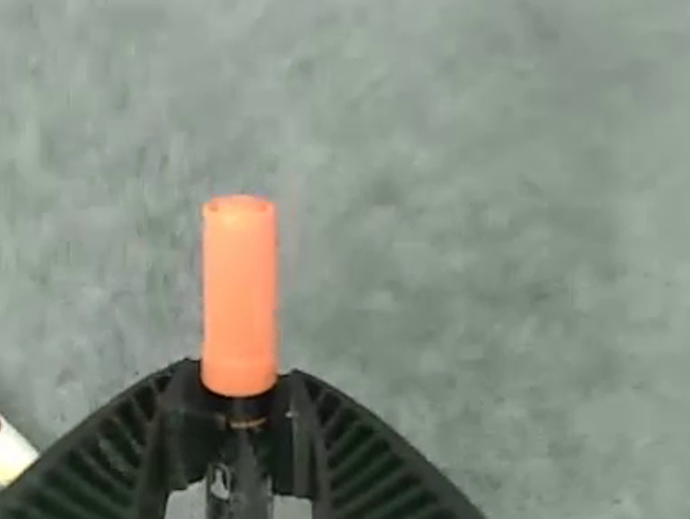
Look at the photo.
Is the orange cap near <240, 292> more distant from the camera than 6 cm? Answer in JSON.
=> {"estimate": true}
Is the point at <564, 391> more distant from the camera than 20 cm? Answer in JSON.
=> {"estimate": true}
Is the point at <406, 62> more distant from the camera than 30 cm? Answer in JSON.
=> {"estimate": false}
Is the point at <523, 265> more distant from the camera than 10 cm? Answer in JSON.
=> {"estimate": true}
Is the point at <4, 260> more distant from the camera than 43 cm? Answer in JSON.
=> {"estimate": false}
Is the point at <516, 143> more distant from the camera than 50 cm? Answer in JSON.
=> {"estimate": false}
